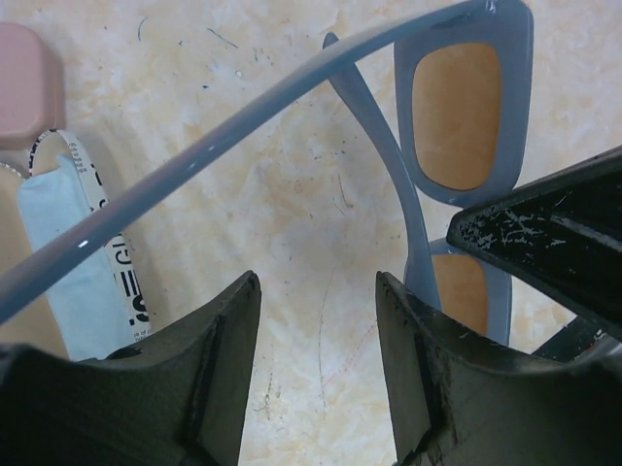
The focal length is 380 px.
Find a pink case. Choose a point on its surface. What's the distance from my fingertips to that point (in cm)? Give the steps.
Where the fingertips would meet: pixel (318, 282), depth ≈ 14.9 cm
Pink case: pixel (31, 72), depth ≈ 22.0 cm
Forward = object depth - fingertip depth = 22.0 - 14.9 = 7.1 cm
Right of the fingertips ≈ -16.8 cm
Down from the fingertips ≈ -11.4 cm
Total distance = √(forward² + right² + down²) = √(7.1² + (-16.8)² + (-11.4)²) = 21.5 cm
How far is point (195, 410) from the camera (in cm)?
7.4
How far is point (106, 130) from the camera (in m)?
0.25
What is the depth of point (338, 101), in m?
0.28
